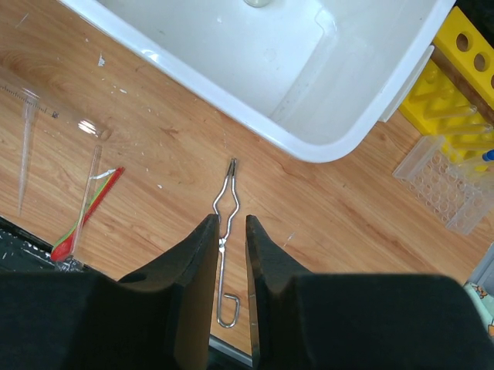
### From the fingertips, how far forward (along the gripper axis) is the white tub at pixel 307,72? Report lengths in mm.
287

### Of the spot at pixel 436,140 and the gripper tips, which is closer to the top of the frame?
the spot at pixel 436,140

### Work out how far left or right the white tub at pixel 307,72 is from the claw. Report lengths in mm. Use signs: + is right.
+90

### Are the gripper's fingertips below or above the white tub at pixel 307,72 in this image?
below

